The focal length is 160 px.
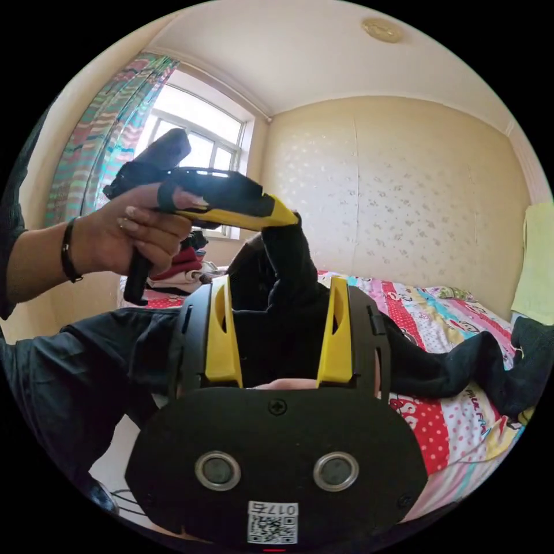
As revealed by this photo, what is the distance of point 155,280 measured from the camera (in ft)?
1.874

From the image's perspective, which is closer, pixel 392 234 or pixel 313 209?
pixel 392 234

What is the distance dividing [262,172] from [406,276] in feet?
7.768

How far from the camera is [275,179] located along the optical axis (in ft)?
6.688

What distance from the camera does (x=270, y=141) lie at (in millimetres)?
2008

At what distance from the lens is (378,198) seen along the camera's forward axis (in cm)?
135.8

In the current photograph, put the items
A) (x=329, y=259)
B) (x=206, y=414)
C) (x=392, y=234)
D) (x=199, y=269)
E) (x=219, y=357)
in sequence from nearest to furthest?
(x=206, y=414), (x=219, y=357), (x=199, y=269), (x=392, y=234), (x=329, y=259)

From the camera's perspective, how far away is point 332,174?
1.599 metres

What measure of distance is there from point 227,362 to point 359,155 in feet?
7.283

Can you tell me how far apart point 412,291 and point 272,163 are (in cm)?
241.5

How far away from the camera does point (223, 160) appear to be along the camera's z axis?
1850 mm

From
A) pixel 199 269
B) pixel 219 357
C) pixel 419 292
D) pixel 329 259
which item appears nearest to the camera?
pixel 219 357

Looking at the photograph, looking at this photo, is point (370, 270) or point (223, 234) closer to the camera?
point (370, 270)

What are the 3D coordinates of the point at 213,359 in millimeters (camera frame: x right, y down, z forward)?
(-28, 34, 64)

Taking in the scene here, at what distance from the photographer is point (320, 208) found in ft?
5.720

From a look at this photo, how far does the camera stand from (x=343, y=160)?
1.493m

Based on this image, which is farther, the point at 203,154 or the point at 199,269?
the point at 203,154

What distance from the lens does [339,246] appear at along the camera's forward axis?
66.12 inches

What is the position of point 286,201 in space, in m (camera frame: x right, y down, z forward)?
(0.146, -1.068, 1.971)

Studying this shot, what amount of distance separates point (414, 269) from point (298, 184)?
1676 millimetres

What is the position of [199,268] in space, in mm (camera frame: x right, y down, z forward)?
(-318, -61, 637)

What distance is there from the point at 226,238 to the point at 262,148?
1635mm

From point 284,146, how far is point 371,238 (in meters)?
1.807
